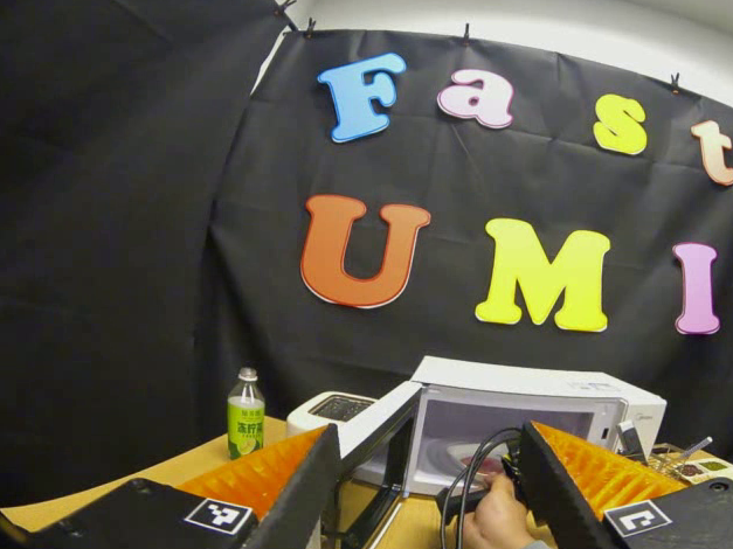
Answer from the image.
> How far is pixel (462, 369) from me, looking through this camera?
The z-distance from the camera to pixel (462, 369) is 65.4 cm.
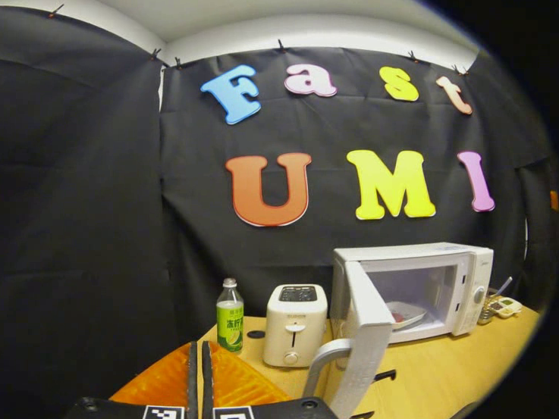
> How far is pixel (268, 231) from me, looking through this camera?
The z-distance from the camera to pixel (268, 231) is 86.0 cm.
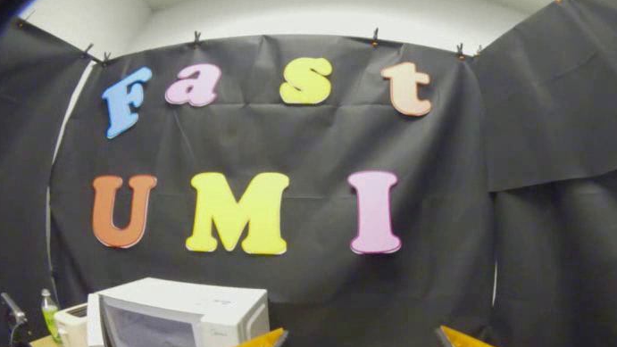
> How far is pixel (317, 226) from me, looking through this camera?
The z-distance from the camera to pixel (317, 226) is 90.3 cm.
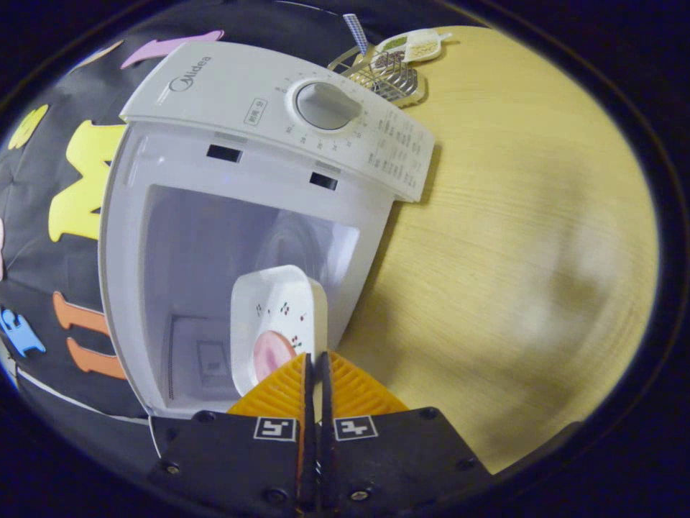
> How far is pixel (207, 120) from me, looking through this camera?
The z-distance from the camera to pixel (207, 120) is 8.1 cm.
